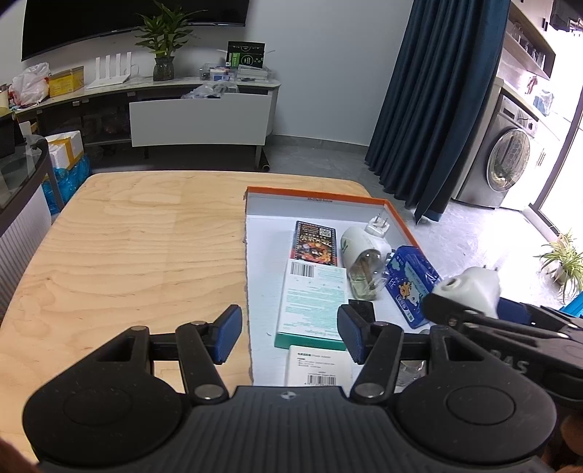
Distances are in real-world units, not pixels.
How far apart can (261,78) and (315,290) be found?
4.164ft

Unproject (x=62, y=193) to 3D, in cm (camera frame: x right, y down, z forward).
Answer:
(-97.1, -23.5, 83.8)

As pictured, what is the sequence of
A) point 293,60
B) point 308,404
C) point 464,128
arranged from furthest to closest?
point 293,60 → point 464,128 → point 308,404

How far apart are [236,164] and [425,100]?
1.036m

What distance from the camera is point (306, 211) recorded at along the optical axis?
1.383ft

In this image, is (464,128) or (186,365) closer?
(186,365)

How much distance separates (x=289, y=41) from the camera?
119.6 cm

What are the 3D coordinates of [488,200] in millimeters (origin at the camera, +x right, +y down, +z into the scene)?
(1462, -354, 1597)

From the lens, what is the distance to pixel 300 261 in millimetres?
311

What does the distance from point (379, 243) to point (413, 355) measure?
0.261m

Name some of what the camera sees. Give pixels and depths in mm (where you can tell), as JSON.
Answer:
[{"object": "light plywood table", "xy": [127, 247], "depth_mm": 322}, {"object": "washing machine", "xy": [506, 160], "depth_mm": 1348}, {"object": "green-and-white carton", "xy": [313, 301], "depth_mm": 270}, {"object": "dark printed card", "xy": [315, 241], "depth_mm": 360}, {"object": "dark blue curtain", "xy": [438, 90], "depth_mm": 990}, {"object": "clear liquid bottle", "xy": [364, 269]}]

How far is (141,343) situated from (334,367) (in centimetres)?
18.7

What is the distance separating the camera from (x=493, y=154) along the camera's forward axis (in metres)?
1.310

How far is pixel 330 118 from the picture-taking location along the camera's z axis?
1604 millimetres

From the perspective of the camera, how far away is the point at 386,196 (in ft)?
4.658

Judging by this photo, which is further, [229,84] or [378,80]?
[378,80]

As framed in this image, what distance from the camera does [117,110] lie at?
3.278ft

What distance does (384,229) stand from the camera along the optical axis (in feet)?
1.222
